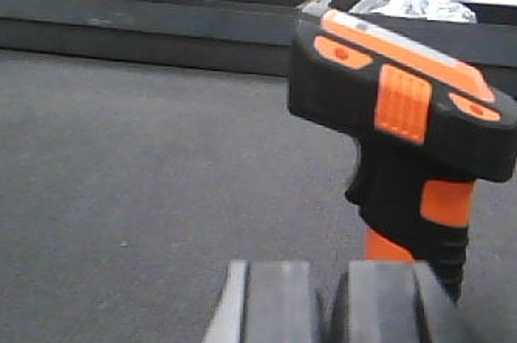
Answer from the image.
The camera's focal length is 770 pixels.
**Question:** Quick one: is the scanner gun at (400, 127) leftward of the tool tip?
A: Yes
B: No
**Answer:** B

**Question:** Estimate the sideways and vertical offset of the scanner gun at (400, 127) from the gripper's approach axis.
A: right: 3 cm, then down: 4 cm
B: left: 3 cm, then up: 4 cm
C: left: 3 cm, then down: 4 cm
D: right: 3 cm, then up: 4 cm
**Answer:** A

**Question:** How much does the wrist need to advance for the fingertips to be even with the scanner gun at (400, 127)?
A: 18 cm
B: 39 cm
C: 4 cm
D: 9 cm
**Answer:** A

